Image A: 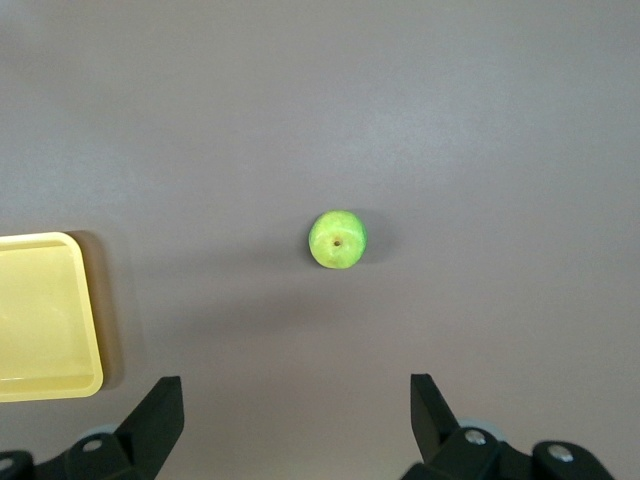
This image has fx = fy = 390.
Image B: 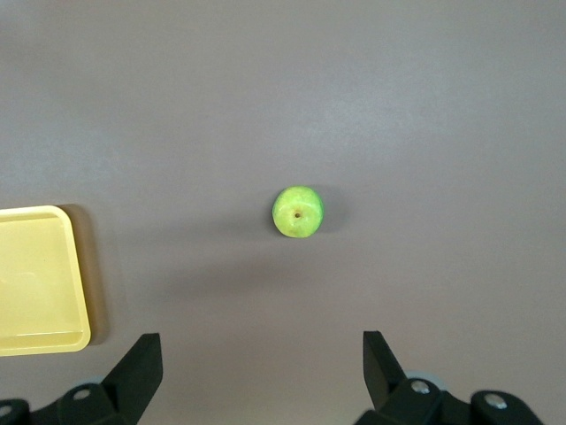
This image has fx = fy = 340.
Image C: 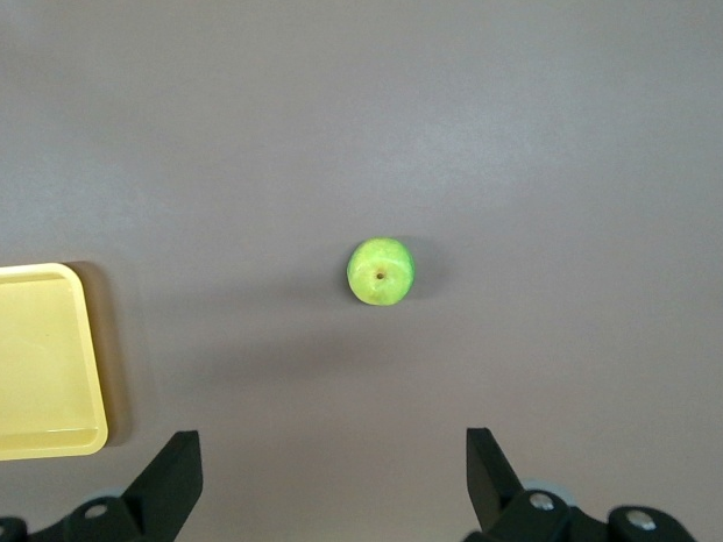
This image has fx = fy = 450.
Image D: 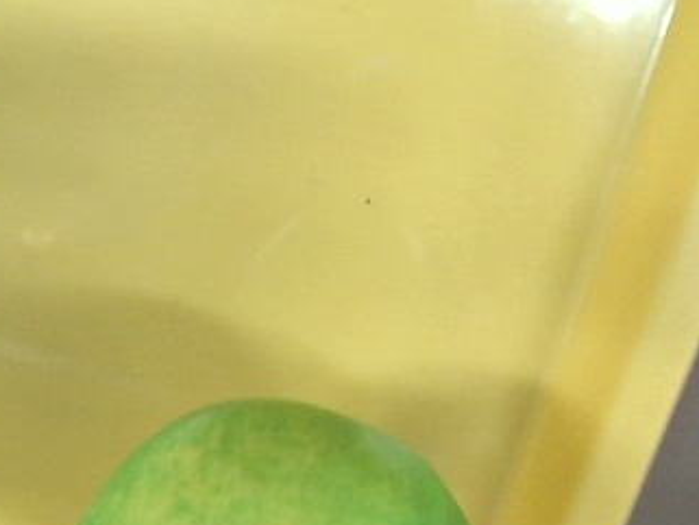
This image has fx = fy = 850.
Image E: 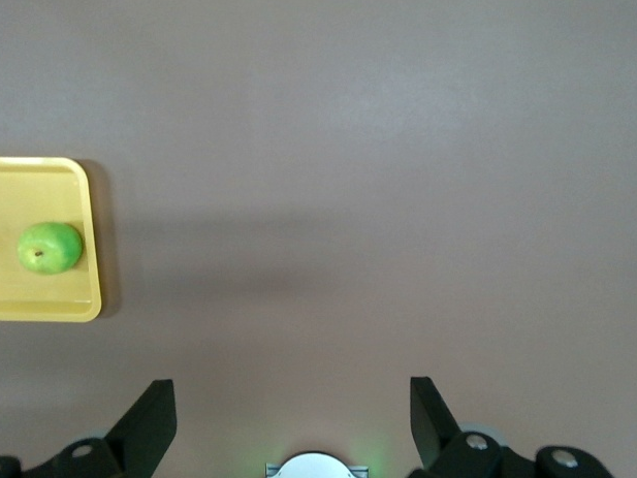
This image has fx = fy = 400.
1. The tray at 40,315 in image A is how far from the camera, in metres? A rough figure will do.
approx. 0.62 metres
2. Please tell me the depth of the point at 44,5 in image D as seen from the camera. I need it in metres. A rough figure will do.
approx. 0.21 metres
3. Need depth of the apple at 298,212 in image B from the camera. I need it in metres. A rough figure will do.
approx. 0.51 metres
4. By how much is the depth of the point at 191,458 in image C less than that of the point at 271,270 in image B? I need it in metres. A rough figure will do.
0.45 metres
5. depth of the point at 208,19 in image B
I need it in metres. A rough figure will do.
approx. 0.54 metres
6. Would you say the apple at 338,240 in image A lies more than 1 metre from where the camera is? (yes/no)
no
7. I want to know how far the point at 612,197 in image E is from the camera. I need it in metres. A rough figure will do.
approx. 0.59 metres
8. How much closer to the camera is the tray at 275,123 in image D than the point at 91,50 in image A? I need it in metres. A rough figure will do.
0.35 metres
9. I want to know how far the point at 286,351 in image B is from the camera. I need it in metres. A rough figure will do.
approx. 0.61 metres
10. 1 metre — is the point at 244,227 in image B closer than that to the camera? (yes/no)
yes
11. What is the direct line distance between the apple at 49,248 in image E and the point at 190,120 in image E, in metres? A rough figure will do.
approx. 0.28 metres
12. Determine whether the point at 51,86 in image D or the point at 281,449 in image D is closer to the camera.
the point at 281,449 in image D
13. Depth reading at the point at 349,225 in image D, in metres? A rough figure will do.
approx. 0.22 metres
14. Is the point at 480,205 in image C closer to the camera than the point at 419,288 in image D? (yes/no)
no
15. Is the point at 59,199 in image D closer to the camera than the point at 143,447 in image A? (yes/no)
no
